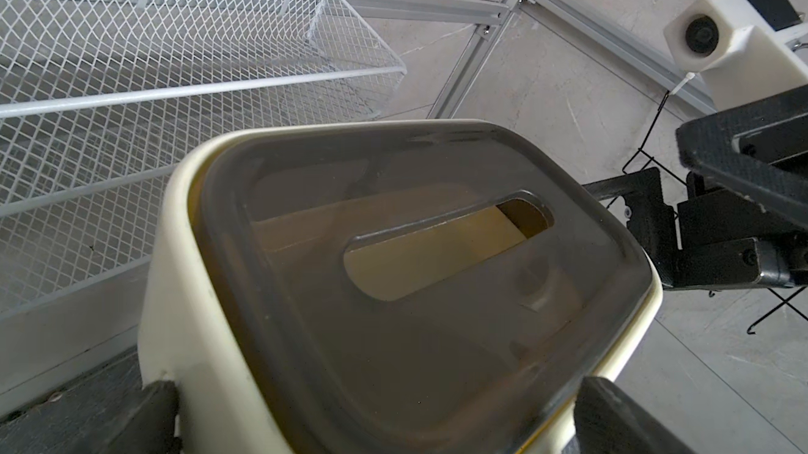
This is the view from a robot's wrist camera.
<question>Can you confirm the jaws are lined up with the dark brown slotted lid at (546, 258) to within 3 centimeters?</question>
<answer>No.</answer>
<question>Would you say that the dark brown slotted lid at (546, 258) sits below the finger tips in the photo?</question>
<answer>No.</answer>
